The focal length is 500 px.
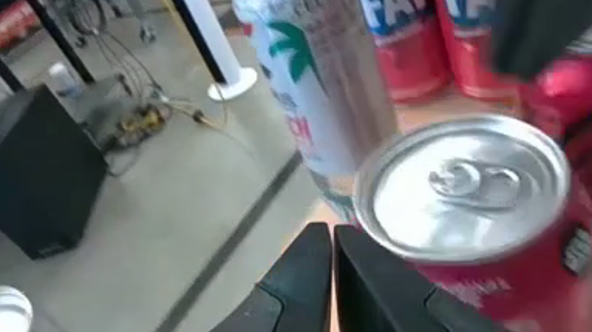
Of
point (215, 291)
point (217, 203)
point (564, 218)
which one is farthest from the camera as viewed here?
point (217, 203)

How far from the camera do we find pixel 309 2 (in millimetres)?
211

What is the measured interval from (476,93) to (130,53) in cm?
383.9

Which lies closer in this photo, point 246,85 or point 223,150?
point 223,150

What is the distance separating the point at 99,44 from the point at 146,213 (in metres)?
2.12

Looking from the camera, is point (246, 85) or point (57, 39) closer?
point (246, 85)

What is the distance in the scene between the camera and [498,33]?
11.9 cm

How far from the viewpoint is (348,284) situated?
3.45 inches

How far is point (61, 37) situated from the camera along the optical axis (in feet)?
10.36

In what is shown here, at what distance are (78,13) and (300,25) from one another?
371.6 centimetres

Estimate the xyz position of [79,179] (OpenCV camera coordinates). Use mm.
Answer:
(-1030, 66, 2358)

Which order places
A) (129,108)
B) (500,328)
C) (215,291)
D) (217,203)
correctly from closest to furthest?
1. (500,328)
2. (215,291)
3. (217,203)
4. (129,108)

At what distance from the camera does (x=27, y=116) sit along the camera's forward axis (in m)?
2.14

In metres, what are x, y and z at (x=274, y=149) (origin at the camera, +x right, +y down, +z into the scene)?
(-0.097, -0.076, 2.219)

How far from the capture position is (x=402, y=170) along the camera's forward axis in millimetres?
135

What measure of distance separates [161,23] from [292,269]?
4.35 metres

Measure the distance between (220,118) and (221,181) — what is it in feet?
1.73

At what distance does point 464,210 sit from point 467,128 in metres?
0.03

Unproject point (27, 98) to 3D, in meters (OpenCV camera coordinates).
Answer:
(-1.228, -0.311, 2.244)

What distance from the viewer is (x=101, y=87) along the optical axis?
317.8 centimetres

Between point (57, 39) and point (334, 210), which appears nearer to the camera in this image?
point (334, 210)

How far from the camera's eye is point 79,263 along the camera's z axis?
6.978 ft

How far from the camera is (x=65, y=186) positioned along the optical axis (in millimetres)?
2254
